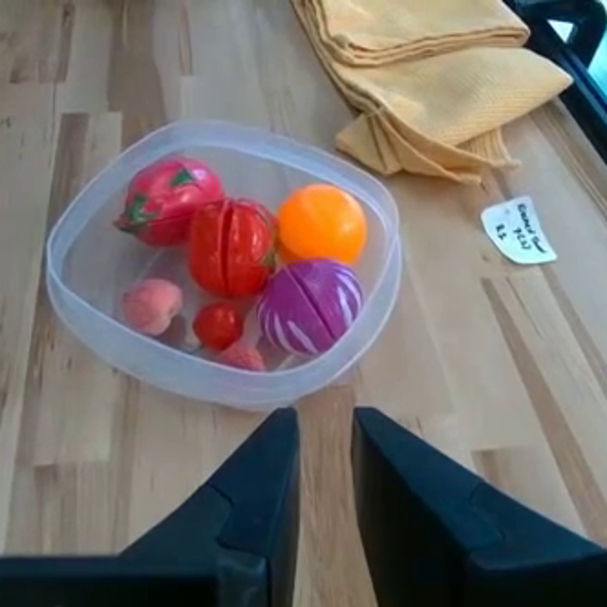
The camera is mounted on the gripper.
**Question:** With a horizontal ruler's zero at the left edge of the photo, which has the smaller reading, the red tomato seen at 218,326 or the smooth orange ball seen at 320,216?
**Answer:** the red tomato

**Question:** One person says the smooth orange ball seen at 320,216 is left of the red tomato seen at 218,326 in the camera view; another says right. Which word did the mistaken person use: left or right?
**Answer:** left

